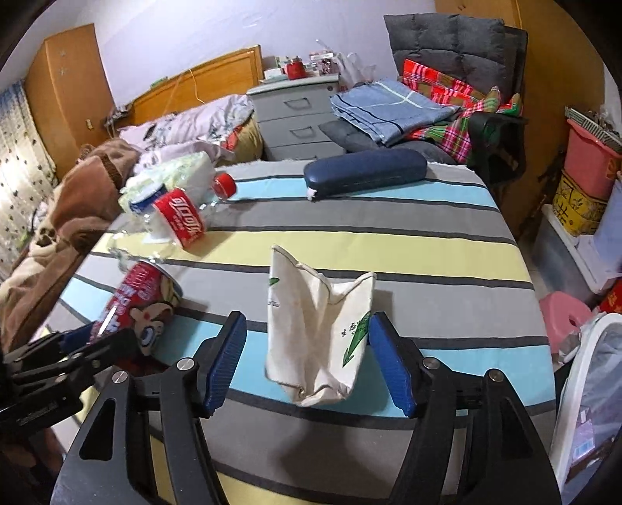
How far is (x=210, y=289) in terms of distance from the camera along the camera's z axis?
0.627 ft

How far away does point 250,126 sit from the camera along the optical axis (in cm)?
95.6

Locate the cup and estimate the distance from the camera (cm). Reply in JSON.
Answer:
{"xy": [318, 330], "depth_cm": 12.3}

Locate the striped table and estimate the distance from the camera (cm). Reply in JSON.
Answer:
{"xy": [427, 249], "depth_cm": 18.1}

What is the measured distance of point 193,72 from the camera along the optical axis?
3.425ft

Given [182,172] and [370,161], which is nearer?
[370,161]

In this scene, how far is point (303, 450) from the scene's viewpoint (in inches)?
3.90

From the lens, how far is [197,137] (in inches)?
36.88

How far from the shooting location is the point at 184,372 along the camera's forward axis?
0.068 m

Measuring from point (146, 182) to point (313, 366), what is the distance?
0.313 m

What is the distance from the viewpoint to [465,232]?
0.607ft

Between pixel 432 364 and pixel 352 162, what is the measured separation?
230 millimetres

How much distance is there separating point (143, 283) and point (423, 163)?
0.303 metres

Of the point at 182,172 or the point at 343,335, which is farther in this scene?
the point at 182,172

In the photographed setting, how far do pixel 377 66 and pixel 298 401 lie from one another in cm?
136.1

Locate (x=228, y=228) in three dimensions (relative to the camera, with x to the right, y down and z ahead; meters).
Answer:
(-0.082, -0.031, 0.247)

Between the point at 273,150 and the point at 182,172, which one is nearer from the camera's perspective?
the point at 182,172

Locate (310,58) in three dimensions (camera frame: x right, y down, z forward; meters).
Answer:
(0.029, -1.099, 0.987)

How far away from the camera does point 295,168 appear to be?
305 mm
